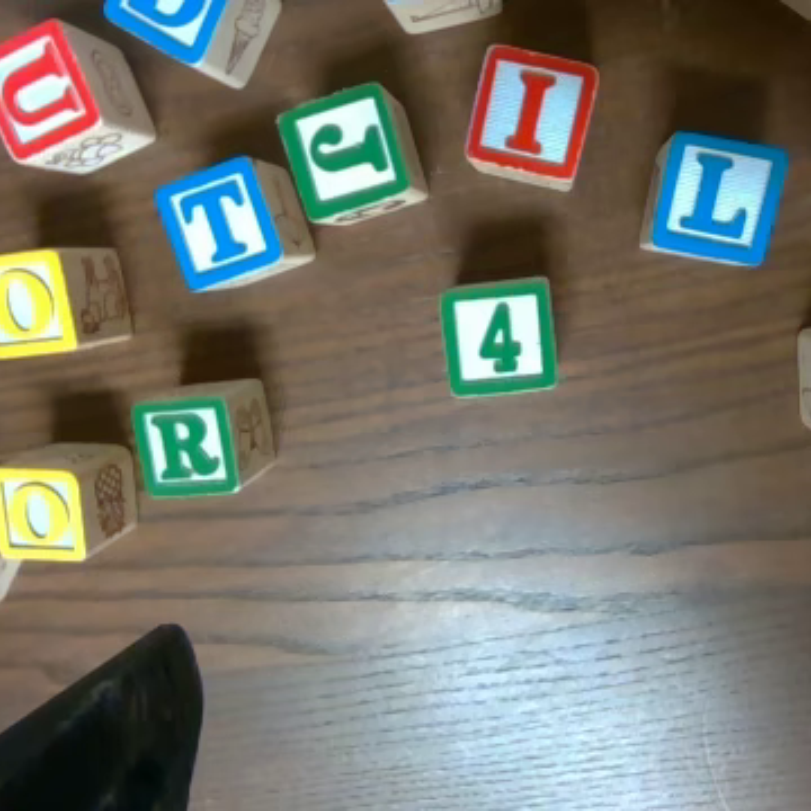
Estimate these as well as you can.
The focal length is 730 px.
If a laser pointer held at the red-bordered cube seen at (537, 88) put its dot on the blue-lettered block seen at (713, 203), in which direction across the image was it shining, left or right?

Right

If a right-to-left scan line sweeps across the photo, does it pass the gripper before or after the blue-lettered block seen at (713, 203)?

After

